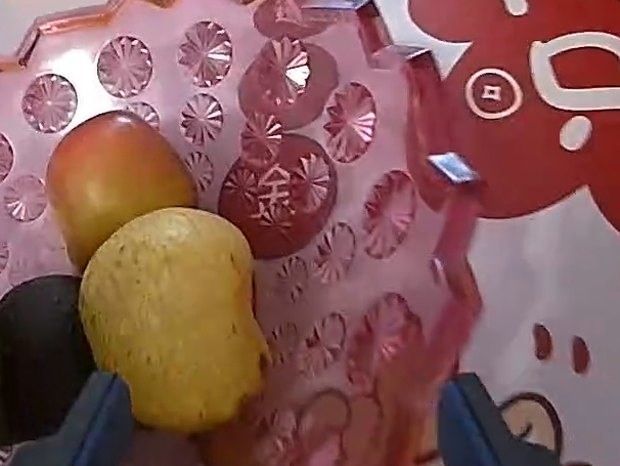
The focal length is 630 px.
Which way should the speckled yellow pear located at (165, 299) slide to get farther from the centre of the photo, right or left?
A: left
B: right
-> A
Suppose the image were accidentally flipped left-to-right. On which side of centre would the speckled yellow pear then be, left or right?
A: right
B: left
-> A
